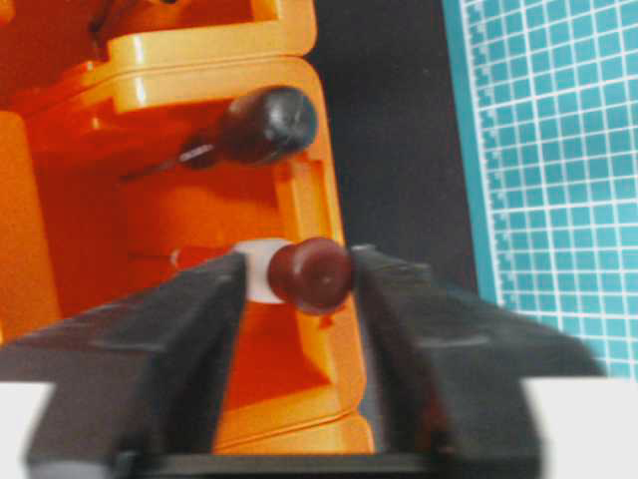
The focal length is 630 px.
Compute the depth of point (428, 161) in camera coordinates. [centimeters] Just the number. 33
Under 10 centimeters from the camera, the red screwdriver seen at (300, 272)? Yes or no? No
Who's farther from the camera here, point (262, 137) or point (556, 64)? point (556, 64)
